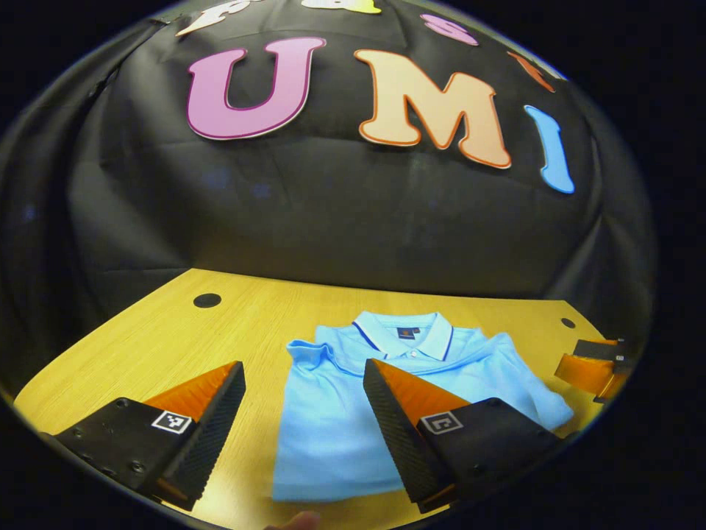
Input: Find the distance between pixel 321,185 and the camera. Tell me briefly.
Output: 40.7 cm.
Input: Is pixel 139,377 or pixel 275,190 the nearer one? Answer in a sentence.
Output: The closer one is pixel 139,377.
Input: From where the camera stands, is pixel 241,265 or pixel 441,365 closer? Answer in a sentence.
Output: Pixel 441,365 is nearer the lens.
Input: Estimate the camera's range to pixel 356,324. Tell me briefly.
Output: Somewhere near 35.8 cm.
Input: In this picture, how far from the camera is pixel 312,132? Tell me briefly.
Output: Maybe 36.1 cm.
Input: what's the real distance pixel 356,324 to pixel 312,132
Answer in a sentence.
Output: I get 38.5 cm.
